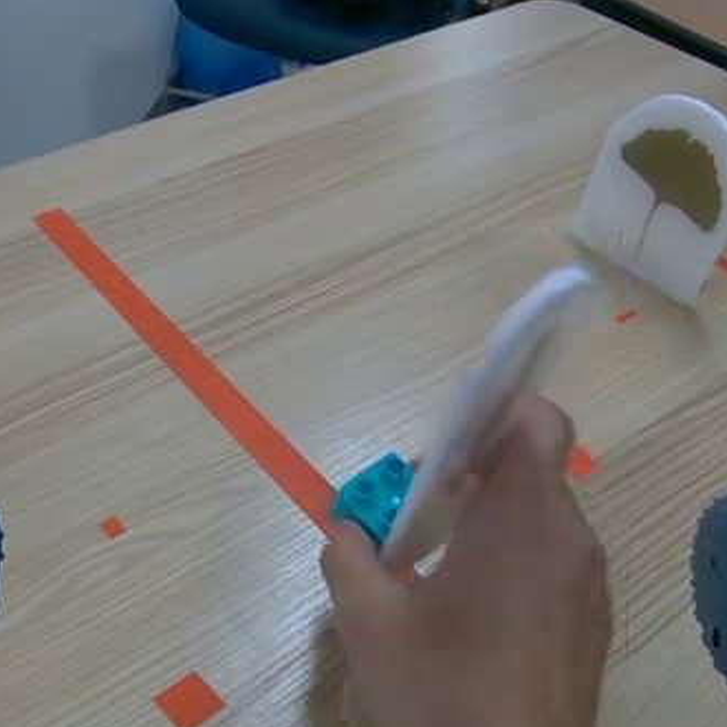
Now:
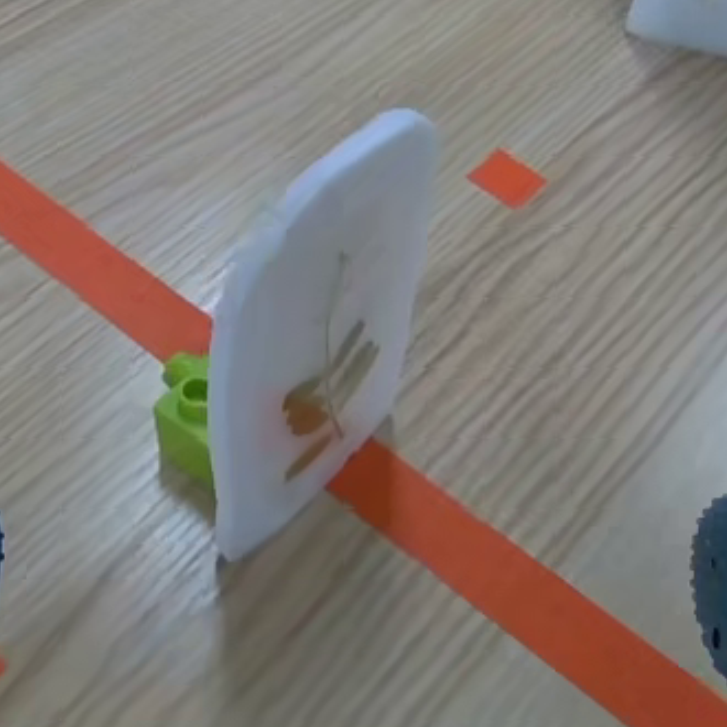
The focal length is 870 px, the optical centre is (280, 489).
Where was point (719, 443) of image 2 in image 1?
[684, 654]
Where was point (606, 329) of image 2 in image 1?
[622, 568]
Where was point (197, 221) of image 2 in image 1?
[368, 461]
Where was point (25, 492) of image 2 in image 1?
[245, 611]
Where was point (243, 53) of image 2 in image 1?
[413, 354]
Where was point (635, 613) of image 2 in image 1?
out of view
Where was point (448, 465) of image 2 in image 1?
hidden
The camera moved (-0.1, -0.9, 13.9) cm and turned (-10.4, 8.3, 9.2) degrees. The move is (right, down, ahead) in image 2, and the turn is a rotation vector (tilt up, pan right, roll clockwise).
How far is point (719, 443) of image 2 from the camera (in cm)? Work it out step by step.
Same point in image 1: (684, 654)
Lens distortion: small
With the camera's turn undone = (684, 654) rotated by (10.4, -8.3, -9.2) degrees = (543, 438)
Parallax in x = 543 - 719 = -176 px
Pixels from centre = 543 - 280 = 263 px
Depth = (focal length * move right - pixels from centre * move ahead) / parallax = (870 * (-0.1) - 263 * 13.9) / (-176) = (-87 - 3655.7) / (-176) = -3742.7 / (-176) = 21.3 cm
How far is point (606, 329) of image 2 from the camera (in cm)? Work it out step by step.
Same point in image 1: (622, 568)
Lens distortion: small
With the camera's turn undone = (622, 568) rotated by (10.4, -8.3, -9.2) degrees = (480, 366)
Parallax in x = 480 - 606 = -126 px
Pixels from centre = 480 - 280 = 200 px
Depth = (focal length * move right - pixels from centre * move ahead) / parallax = (870 * (-0.1) - 200 * 13.9) / (-126) = (-87 - 2780) / (-126) = -2867 / (-126) = 22.8 cm
